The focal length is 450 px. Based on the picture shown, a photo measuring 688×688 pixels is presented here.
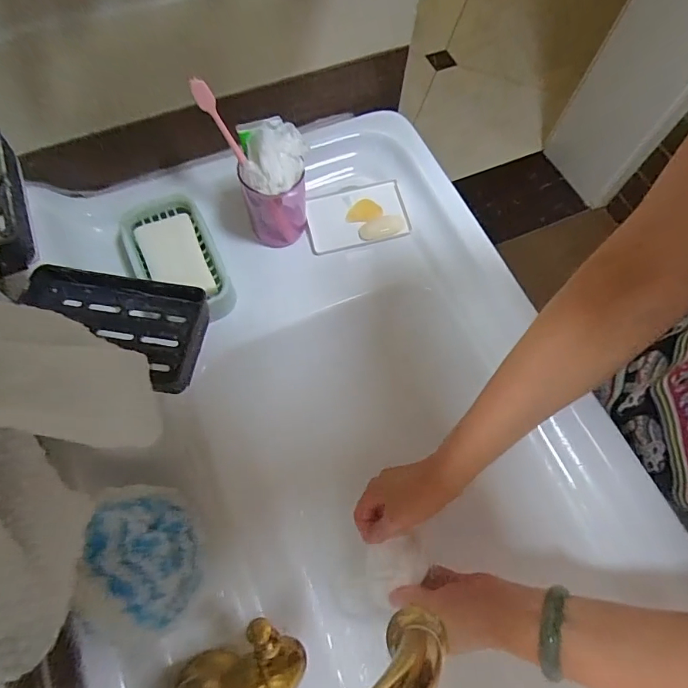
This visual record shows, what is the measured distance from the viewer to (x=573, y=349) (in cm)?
35.7

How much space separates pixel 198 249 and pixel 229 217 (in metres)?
0.07

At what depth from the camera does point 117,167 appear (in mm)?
499

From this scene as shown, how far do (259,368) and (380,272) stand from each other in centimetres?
17.9

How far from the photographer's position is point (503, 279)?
488 mm

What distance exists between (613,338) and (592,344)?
0.02m

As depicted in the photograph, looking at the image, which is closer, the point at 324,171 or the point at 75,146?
the point at 75,146

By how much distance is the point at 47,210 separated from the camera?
457 mm

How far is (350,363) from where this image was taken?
537 mm

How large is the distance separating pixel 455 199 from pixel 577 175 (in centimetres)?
135.3

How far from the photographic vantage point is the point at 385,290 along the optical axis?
0.51m

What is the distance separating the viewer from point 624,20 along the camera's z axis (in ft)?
4.17

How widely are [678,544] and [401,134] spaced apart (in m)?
0.52

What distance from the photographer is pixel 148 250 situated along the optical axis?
479mm

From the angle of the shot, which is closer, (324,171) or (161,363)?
(161,363)

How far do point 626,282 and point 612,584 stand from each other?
0.29m

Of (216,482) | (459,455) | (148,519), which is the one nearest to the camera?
(148,519)

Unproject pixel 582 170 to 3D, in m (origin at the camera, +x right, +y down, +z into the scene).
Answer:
(0.853, -0.620, 1.593)

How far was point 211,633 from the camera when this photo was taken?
0.38 m

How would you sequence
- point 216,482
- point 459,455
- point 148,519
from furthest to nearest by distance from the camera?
1. point 216,482
2. point 459,455
3. point 148,519

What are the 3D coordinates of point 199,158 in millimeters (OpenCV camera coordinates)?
(-170, -218, 523)

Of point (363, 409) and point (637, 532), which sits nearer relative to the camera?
point (637, 532)

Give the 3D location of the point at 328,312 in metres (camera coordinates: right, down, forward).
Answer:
(-0.018, -0.036, 0.508)
